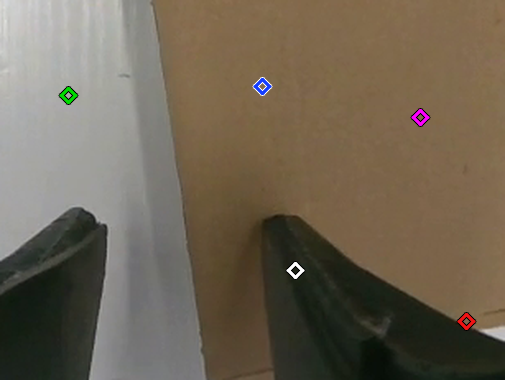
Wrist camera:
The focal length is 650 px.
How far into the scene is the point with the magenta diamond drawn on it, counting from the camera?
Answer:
Approximately 6.5 inches
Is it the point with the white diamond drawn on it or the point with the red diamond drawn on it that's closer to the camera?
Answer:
The point with the white diamond drawn on it
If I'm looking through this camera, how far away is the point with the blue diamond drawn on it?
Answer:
Approximately 5.9 inches
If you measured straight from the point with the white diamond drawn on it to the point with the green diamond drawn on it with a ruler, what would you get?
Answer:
Approximately 4.0 inches
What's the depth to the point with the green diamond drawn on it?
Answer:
Approximately 7.1 inches
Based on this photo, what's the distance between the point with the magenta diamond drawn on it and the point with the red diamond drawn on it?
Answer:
Approximately 2.3 inches
